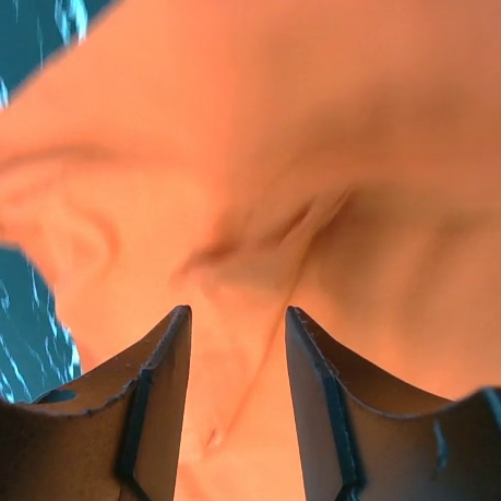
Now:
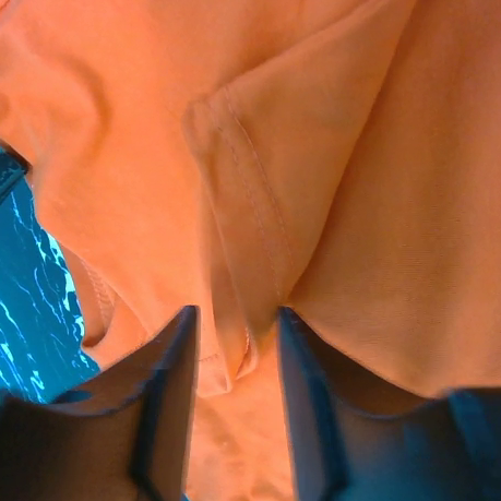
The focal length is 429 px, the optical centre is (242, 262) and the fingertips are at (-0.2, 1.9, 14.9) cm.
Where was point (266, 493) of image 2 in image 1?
out of view
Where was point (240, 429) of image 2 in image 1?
[209, 488]
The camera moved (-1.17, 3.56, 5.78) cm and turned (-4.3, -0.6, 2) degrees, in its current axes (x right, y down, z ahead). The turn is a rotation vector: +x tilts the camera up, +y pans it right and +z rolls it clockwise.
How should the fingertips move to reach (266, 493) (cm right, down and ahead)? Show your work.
Same point in image 1: out of view, so can't triangulate
Depth by eye ≈ 21.6 cm
Right of the camera ≈ 1.2 cm
Down from the camera ≈ 11.8 cm
From the fingertips = (right, down, depth) − fingertips = (1.2, 11.8, 21.6) − (-0.2, 1.9, 14.9) = (1.4, 9.9, 6.7) cm
If I closed now, would that point be between the fingertips? no
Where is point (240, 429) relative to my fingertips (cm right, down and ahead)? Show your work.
Same point in image 1: (209, 488)
Lens distortion: small, but the point shifts too little to triangulate reliably
Depth by eye ≈ 20.8 cm
Right of the camera = (x − centre x) × depth ÷ focal length = (240 − 242) × 20.8 ÷ 429 = -0.1 cm
Down from the camera = (y − centre y) × depth ÷ focal length = (429 − 262) × 20.8 ÷ 429 = 8.1 cm
From the fingertips = (right, down, depth) − fingertips = (-0.1, 8.1, 20.8) − (-0.2, 1.9, 14.9) = (0.1, 6.2, 5.9) cm
If I closed now, would that point be between the fingertips? no
